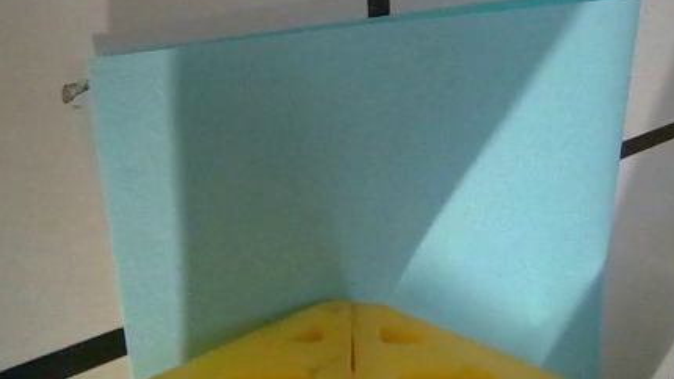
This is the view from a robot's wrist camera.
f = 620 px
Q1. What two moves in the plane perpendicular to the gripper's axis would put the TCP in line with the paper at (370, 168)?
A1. right: 0.004 metres, up: 0.025 metres

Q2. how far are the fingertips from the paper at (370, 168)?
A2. roughly 0.026 metres

